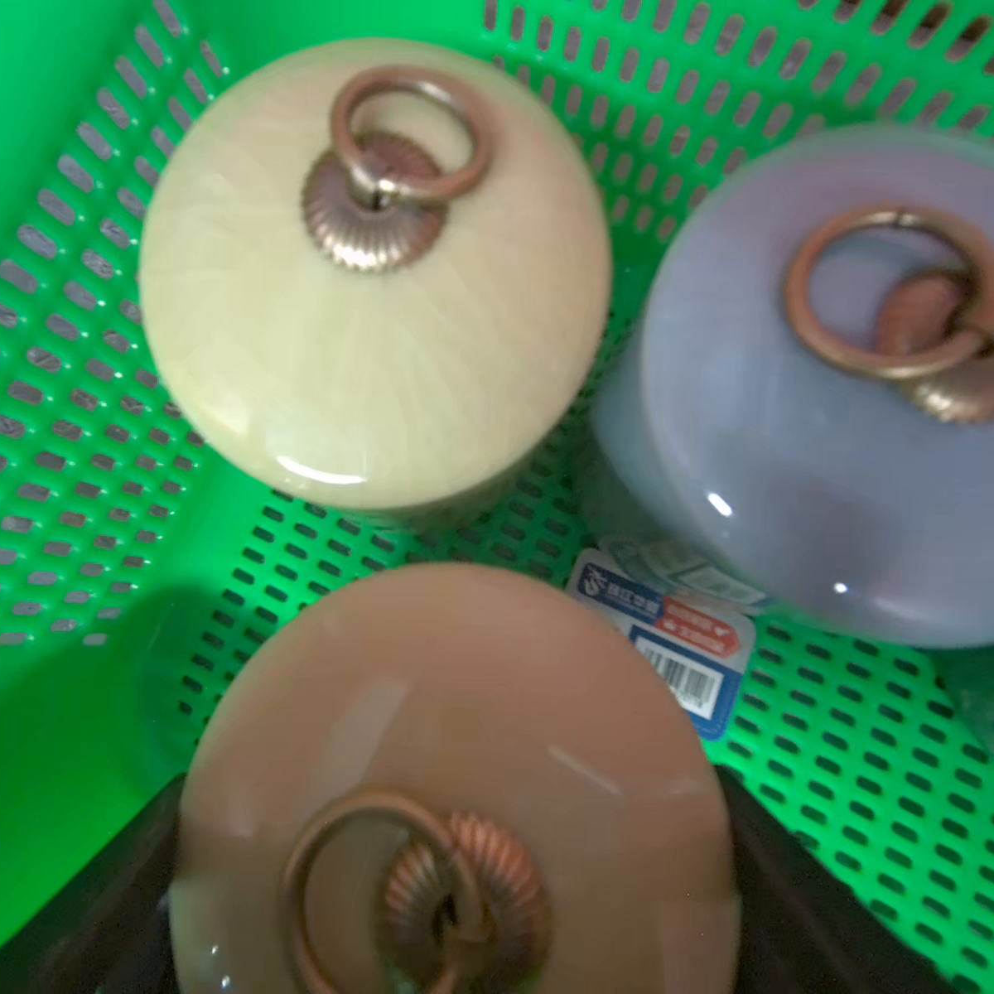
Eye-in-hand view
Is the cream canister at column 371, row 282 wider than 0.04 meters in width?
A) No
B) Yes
B

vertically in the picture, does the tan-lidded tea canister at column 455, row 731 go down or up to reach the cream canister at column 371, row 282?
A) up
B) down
A

